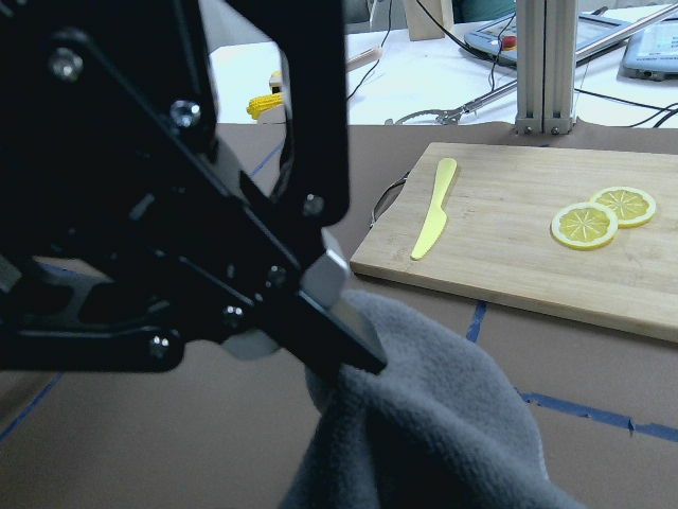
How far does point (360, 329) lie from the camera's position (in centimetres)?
13.9

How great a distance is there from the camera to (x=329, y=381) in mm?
139

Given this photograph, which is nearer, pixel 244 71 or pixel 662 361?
pixel 662 361

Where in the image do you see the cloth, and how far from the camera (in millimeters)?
(424,424), 134 millimeters

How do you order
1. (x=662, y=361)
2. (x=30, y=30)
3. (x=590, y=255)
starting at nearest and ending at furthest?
(x=30, y=30)
(x=662, y=361)
(x=590, y=255)

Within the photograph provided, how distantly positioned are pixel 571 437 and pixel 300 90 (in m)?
0.342

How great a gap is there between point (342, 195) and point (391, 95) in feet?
3.305

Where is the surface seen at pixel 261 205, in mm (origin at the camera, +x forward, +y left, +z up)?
(114, 18, 11)

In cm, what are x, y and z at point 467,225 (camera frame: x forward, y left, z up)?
(51.6, -13.4, 2.9)

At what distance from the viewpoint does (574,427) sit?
351 mm

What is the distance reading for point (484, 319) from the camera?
44.1cm

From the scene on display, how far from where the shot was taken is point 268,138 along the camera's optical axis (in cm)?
83.4

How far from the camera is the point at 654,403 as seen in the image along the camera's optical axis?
0.349 meters

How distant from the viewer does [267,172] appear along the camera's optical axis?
29.39 inches

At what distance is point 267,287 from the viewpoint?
4.72 inches

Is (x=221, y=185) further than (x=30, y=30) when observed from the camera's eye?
Yes

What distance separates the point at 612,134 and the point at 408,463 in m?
0.584

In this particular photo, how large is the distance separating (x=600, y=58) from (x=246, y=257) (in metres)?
1.052
